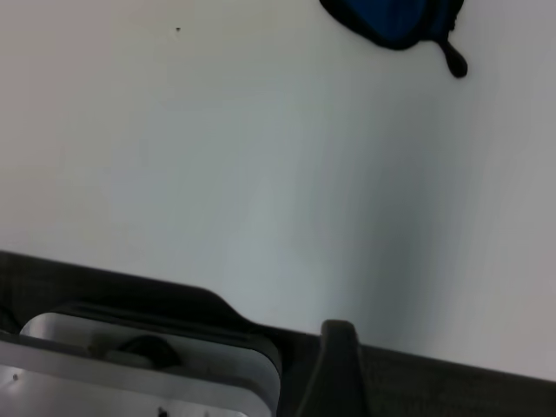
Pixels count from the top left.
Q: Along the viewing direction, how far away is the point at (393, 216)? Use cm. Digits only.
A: 49.5
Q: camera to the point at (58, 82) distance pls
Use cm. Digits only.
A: 50.2
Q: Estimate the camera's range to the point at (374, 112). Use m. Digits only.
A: 0.489
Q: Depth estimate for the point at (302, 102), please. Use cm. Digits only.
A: 49.2
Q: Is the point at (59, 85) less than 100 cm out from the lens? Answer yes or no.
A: yes
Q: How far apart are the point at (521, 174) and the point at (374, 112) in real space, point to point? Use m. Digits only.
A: 0.145
